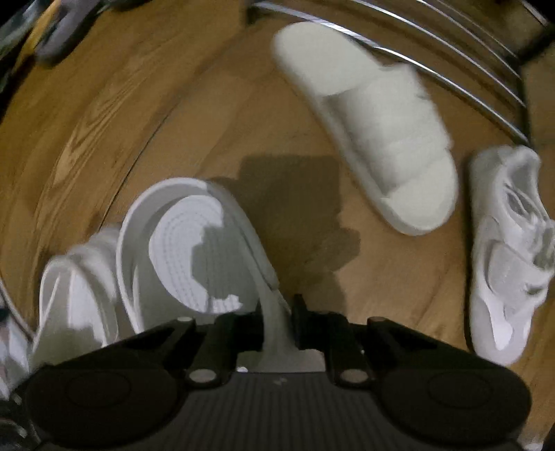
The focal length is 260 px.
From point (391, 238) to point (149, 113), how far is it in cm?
27.4

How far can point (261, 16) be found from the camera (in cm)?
23.2

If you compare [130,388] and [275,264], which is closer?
[130,388]

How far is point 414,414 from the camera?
0.125ft

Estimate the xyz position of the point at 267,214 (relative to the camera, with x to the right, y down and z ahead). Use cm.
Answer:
(-1.1, -1.8, 22.4)

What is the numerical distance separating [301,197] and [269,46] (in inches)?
6.95

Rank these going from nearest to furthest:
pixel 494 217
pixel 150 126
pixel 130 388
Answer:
pixel 130 388 → pixel 494 217 → pixel 150 126

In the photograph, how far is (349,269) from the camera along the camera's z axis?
0.224 meters

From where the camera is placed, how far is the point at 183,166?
0.224 m

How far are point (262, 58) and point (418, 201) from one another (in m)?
0.212

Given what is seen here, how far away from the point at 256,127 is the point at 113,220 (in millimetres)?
168

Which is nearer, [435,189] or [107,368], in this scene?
[107,368]

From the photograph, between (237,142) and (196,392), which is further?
(237,142)

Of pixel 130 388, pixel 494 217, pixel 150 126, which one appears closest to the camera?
pixel 130 388

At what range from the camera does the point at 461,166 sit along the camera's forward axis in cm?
23.0

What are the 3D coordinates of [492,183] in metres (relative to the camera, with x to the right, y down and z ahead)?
(0.211, -0.053, 0.190)

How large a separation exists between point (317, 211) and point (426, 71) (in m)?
0.230

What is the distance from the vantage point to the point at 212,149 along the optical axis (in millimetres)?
225

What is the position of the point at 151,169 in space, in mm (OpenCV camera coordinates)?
(-124, -65, 223)

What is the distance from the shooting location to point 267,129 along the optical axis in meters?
0.226

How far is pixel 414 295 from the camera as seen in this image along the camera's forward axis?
8.79 inches

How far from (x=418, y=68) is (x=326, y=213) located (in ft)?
0.716

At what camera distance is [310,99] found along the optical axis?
0.215 m
